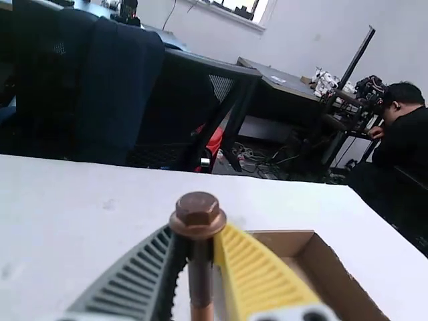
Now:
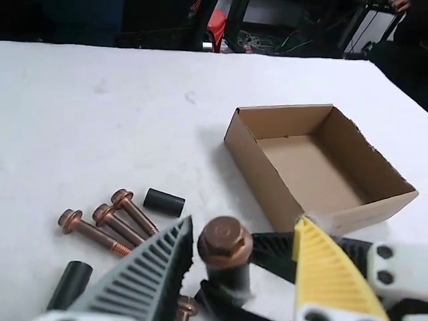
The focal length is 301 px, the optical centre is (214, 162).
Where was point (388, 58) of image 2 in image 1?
[369, 178]
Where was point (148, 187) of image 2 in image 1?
hidden
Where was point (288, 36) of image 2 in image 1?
[278, 150]
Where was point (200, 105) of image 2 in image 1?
hidden
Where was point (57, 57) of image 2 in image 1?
[74, 174]
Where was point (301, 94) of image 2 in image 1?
[286, 216]
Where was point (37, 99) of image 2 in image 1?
[51, 213]
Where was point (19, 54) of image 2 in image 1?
[41, 169]
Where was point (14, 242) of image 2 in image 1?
out of view
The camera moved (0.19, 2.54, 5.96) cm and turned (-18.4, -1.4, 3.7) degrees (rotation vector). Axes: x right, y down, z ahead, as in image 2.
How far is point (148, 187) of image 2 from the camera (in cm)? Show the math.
In image 1: hidden, so can't triangulate
Depth ~ 33.5 cm
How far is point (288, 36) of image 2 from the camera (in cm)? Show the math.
In image 1: (278, 150)
Lens distortion: small
Corrected for the turn = (278, 150) rotated by (18.4, 1.4, -3.7) degrees = (286, 43)
Parallax in y = 43 - 36 = 7 px, too small to triangulate
Depth ~ 244.3 cm
